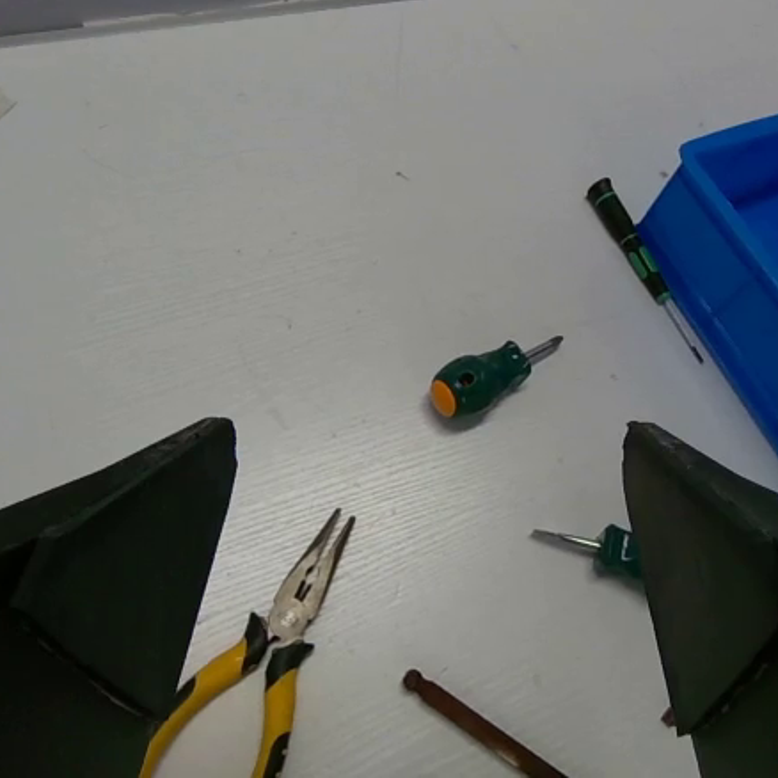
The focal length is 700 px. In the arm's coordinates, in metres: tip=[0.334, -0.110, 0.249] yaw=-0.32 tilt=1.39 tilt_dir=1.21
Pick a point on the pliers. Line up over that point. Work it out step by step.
Pliers: pixel (279, 631)
Spot straight below the gripper: (341, 612)
Error right in the image ≈ -0.030 m
Error up in the image ≈ -0.012 m
Image right, in the arm's axes = (cos(yaw), sin(yaw)) = (cos(-0.32), sin(-0.32)) = (0.949, -0.315)
Image up, in the arm's axes = (-sin(yaw), cos(yaw)) = (0.315, 0.949)
Move = error right × image right + error up × image up = -0.030 × (0.949, -0.315) + (-0.012) × (0.315, 0.949) = (-0.032, -0.002) m
Goal = tip + move = (0.334, -0.110) + (-0.032, -0.002) = (0.302, -0.112) m
Length of the move = √((-0.032)² + (-0.002)²) = 0.032 m
Lined up before the move (within 0.02 m)? 0.032 ≥ 0.02, so no
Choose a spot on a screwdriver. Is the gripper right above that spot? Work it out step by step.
Screwdriver: pixel (603, 199)
Spot straight below the gripper: (341, 612)
Error right in the image ≈ 0.159 m
Error up in the image ≈ 0.281 m
Image right, in the arm's axes = (cos(yaw), sin(yaw)) = (cos(-0.32), sin(-0.32)) = (0.949, -0.315)
Image up, in the arm's axes = (-sin(yaw), cos(yaw)) = (0.315, 0.949)
Move = error right × image right + error up × image up = 0.159 × (0.949, -0.315) + 0.281 × (0.315, 0.949) = (0.239, 0.217) m
Goal = tip + move = (0.334, -0.110) + (0.239, 0.217) = (0.573, 0.107) m
Length of the move = √(0.239² + 0.217²) = 0.323 m
Lined up (within 0.02 m)? 0.323 ≥ 0.02, so no
